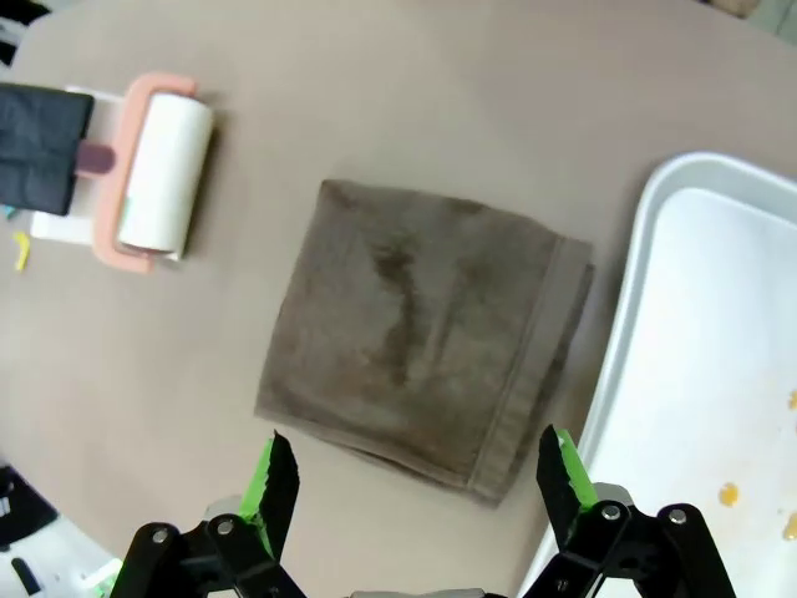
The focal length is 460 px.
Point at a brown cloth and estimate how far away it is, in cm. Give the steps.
Position in the image: (411, 338)
Edge pixels: (289, 284), (558, 378)
Apparent span = sqrt((558 - 289)^2 + (378 - 284)^2) = 285 px
Actual span ≈ 16.9 cm
Depth = focal length * actual span / apparent span = 460 * 16.9 / 285 = 27.3 cm
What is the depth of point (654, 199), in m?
0.211
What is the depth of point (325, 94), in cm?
28.2
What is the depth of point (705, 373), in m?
0.223
